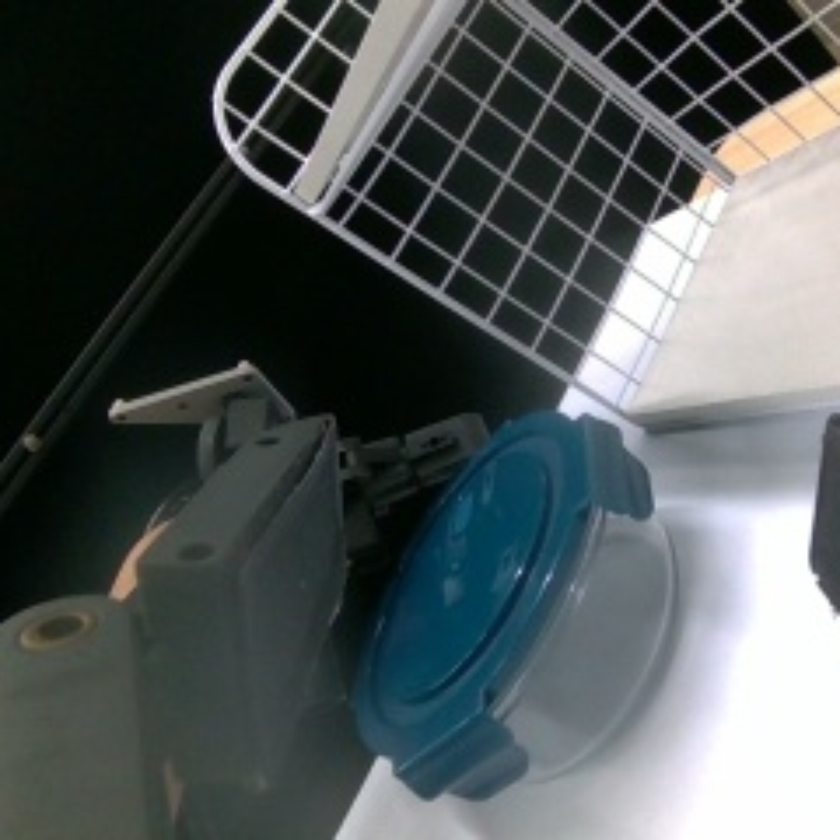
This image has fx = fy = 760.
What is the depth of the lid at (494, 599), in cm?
27.3
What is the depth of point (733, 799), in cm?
21.8
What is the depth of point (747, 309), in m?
0.33
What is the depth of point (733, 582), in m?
0.27
